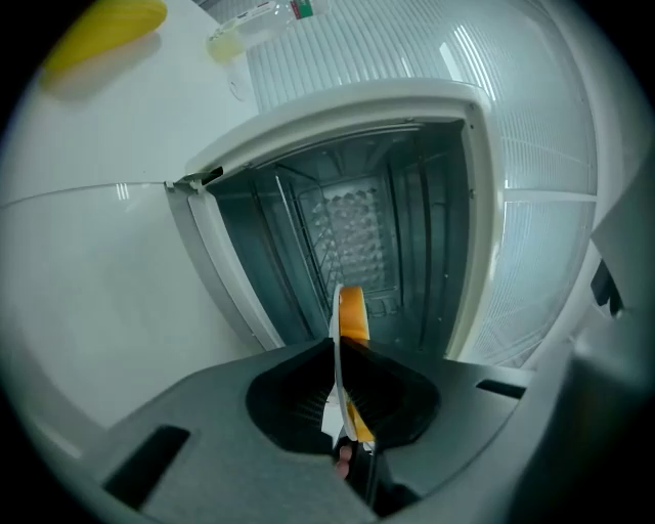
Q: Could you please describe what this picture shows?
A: A wide-angle view from a gripper facing an open, box-like compartment with a pale frame and wire racks inside, with white surfaces, a clear bottle and a yellow object nearby.
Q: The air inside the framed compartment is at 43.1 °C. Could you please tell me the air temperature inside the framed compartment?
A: 43.1 °C
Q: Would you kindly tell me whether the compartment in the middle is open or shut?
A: Open
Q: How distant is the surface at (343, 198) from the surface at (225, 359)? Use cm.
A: approximately 32.5 cm
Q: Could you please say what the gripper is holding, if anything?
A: It is holding a thin white item with orange parts, seen edge-on.
